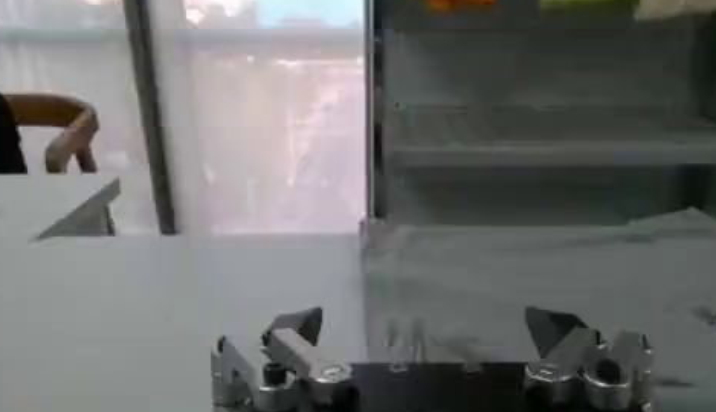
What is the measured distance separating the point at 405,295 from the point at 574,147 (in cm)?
79.2

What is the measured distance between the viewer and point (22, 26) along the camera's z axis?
1.595 metres

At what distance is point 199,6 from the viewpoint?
1532 millimetres

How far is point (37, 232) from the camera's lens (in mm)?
537

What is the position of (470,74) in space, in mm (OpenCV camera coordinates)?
(311, -362, 1351)

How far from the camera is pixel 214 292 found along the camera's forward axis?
1.378 ft

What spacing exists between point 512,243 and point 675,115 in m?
1.127

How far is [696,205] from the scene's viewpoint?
1.424 meters

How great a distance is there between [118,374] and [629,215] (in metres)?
1.487

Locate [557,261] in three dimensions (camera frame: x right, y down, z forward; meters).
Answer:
(0.186, 0.052, 0.454)

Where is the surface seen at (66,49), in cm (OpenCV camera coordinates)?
(-90.1, -48.7, 161.2)

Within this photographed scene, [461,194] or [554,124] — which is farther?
[461,194]

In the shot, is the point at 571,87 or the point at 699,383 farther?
the point at 571,87

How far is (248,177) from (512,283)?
139.3 centimetres

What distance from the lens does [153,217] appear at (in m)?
1.803

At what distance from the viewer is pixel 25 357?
350 mm

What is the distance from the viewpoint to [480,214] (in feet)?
4.818

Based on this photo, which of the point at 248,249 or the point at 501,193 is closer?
the point at 248,249

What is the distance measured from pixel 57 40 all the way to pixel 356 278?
159.8 centimetres

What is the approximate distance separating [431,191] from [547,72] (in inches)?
18.16

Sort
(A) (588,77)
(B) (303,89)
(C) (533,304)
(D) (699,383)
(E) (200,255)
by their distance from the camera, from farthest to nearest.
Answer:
1. (B) (303,89)
2. (A) (588,77)
3. (E) (200,255)
4. (C) (533,304)
5. (D) (699,383)

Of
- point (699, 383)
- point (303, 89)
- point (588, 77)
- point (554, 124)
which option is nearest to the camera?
point (699, 383)

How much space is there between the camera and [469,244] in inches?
19.33
